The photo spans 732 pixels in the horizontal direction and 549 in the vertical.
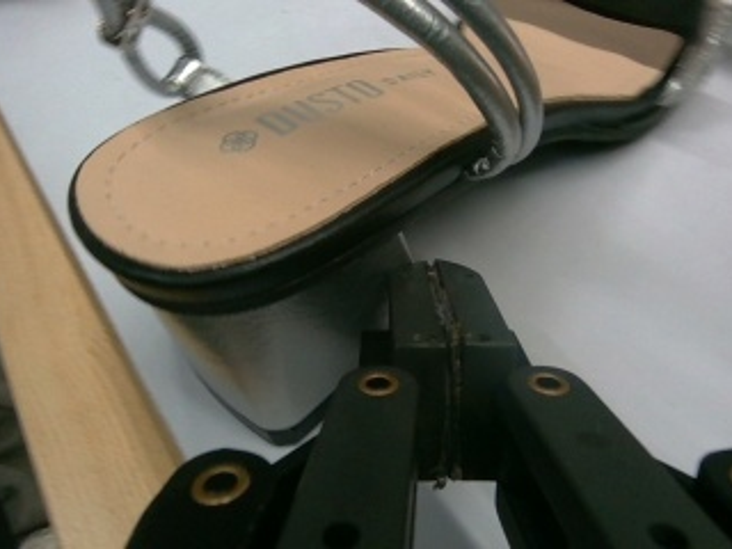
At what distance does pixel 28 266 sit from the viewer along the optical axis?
15.5 cm

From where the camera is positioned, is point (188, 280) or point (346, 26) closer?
point (188, 280)

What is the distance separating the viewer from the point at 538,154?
15.7 centimetres

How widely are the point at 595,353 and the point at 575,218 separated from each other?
4.3 centimetres

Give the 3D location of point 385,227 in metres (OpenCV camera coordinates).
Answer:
(0.003, -0.008, 0.083)

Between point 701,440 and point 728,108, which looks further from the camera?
point 728,108

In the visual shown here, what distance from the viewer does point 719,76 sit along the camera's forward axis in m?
0.172

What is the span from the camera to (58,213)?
0.546ft

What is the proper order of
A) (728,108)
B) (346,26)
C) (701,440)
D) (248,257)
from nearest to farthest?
(248,257) < (701,440) < (728,108) < (346,26)

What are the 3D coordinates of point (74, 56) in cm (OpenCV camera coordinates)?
(-13.3, -10.0, 23.1)

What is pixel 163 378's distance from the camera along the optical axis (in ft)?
0.406

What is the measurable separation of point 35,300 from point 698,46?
217 mm

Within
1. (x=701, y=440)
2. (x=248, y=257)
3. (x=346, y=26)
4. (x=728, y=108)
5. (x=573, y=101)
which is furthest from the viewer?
(x=346, y=26)

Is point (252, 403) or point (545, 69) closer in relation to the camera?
point (252, 403)

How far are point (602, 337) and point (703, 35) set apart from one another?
11.0 centimetres

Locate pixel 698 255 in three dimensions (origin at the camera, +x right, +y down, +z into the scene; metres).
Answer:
(0.088, -0.005, 0.127)

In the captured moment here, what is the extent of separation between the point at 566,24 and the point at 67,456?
199mm

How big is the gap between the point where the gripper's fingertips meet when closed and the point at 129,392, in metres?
0.077

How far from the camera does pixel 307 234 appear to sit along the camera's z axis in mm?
76

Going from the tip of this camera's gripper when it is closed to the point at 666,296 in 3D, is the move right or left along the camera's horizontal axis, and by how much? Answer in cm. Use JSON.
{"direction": "right", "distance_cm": 6.1}

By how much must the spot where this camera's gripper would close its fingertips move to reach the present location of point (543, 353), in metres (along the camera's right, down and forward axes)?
(0.028, 0.012, 0.003)

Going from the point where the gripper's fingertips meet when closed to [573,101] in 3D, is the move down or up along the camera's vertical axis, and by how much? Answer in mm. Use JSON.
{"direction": "up", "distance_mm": 55}

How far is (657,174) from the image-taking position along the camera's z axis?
14.6 cm

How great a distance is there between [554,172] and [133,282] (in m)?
0.123

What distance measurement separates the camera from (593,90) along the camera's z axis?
0.143 m

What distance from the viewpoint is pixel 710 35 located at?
15.2 centimetres

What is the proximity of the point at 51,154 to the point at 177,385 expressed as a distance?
0.118 meters
